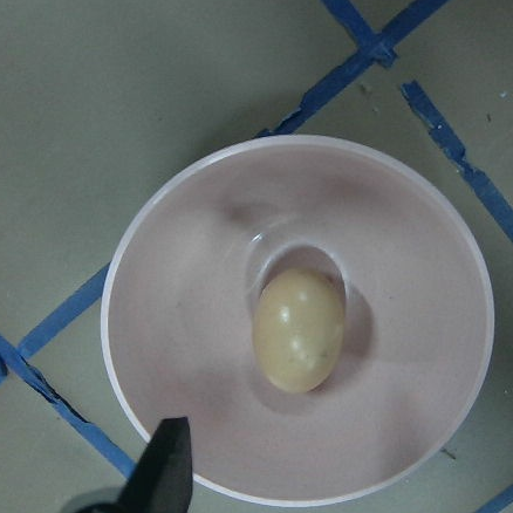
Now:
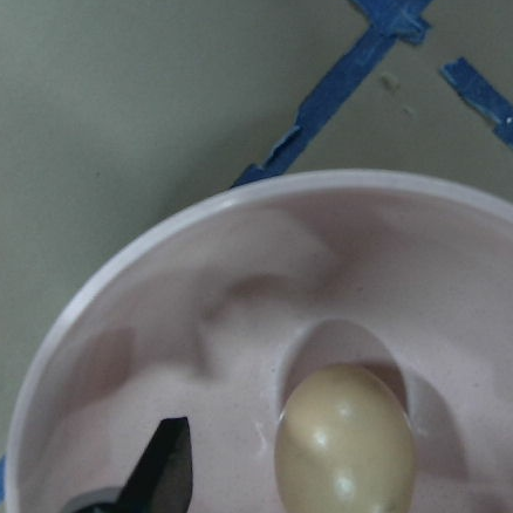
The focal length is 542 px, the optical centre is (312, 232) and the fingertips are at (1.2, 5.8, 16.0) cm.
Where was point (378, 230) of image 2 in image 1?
[342, 183]
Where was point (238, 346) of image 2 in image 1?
[242, 247]
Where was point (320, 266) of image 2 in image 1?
[301, 203]
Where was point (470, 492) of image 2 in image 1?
[376, 367]
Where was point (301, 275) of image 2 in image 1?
[288, 207]
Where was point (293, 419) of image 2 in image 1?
[269, 296]
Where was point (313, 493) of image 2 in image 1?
[274, 344]
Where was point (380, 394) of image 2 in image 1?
[327, 289]
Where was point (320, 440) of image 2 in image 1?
[284, 313]
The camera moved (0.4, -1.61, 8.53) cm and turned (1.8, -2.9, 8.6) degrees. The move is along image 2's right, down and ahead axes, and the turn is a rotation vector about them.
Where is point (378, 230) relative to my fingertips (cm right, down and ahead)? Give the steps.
Match in image 1: (342, 183)
Lens distortion: small
With the camera's turn undone = (342, 183) rotated by (-1.8, 2.9, -8.6) degrees = (363, 194)
Disparity in y = 194 - 230 = -36 px
Pixels from centre = 194 - 232 = -38 px
Depth = (focal length · move down - pixels from centre · move ahead) / disparity = (542 · (-1.61) - (-38) · 8.53) / (-36) = (-872.62 - (-324.14)) / (-36) = -548.48 / (-36) = 15.2 cm
Right of the camera = (x - centre x) · depth / focal length = (378 - 312) · 15.2 / 542 = 1.9 cm
Down from the camera = (y - centre y) · depth / focal length = (230 - 232) · 15.2 / 542 = -0.1 cm
From the fingertips = (right, down, depth) - fingertips = (1.9, -0.1, 15.2) - (1.2, 5.8, 16.0) = (0.7, -5.9, -0.8) cm
Between the fingers? no
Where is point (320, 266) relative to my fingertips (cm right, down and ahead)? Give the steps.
Match in image 1: (301, 203)
Lens distortion: small
With the camera's turn undone = (301, 203) rotated by (-1.8, 2.9, -8.6) degrees = (325, 220)
Disparity in y = 220 - 266 = -46 px
Pixels from centre = 220 - 232 = -12 px
Depth = (focal length · move down - pixels from centre · move ahead) / disparity = (542 · (-1.61) - (-12) · 8.53) / (-46) = (-872.62 - (-102.36)) / (-46) = -770.26 / (-46) = 16.7 cm
Right of the camera = (x - centre x) · depth / focal length = (320 - 312) · 16.7 / 542 = 0.2 cm
Down from the camera = (y - centre y) · depth / focal length = (266 - 232) · 16.7 / 542 = 1.0 cm
From the fingertips = (right, down, depth) - fingertips = (0.2, 1.0, 16.7) - (1.2, 5.8, 16.0) = (-1.0, -4.8, 0.7) cm
Between the fingers? no
